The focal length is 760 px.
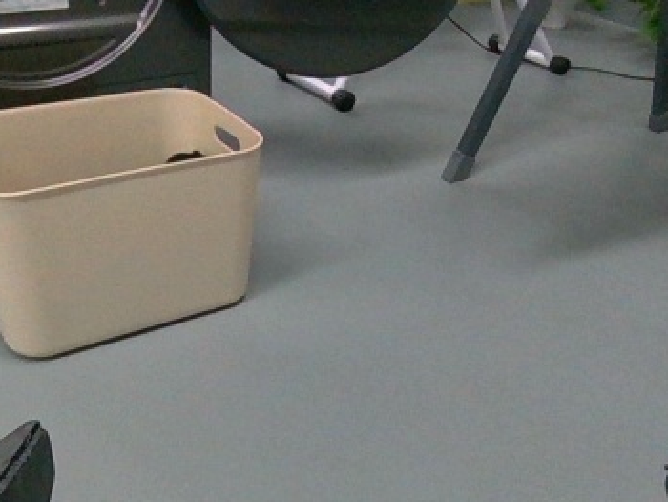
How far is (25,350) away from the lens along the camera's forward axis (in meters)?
0.937

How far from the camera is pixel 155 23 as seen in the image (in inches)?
48.22

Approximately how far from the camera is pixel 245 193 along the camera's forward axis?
1014 mm

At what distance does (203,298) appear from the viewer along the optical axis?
1.054 metres

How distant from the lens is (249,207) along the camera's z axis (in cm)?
103.6
